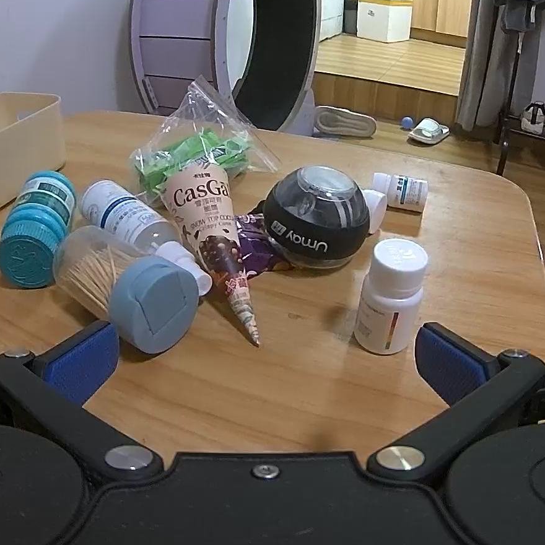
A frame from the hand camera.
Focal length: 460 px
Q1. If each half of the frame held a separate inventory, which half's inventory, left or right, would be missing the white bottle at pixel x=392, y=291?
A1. left

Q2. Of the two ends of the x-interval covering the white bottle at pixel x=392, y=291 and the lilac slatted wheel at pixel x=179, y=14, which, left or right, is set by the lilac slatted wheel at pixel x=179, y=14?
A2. left

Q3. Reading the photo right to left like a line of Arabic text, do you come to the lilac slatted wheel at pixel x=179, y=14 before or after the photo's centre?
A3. after

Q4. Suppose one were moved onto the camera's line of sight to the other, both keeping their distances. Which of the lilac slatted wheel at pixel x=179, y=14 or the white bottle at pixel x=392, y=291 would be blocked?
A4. the lilac slatted wheel

